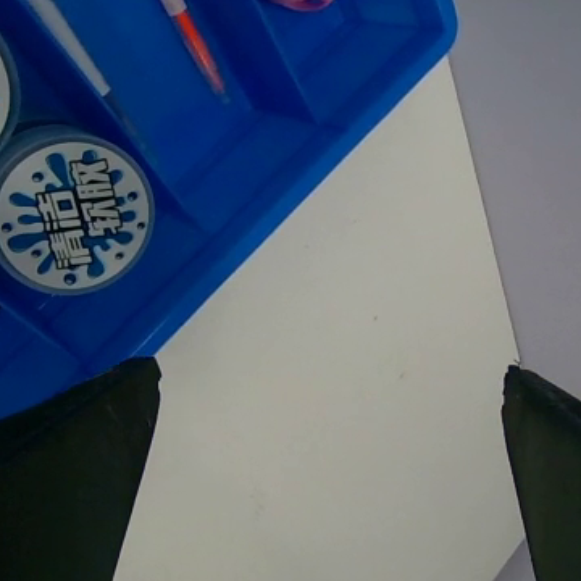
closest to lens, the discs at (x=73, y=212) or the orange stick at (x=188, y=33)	discs
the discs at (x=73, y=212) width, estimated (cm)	6.3
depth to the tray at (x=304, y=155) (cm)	31.3
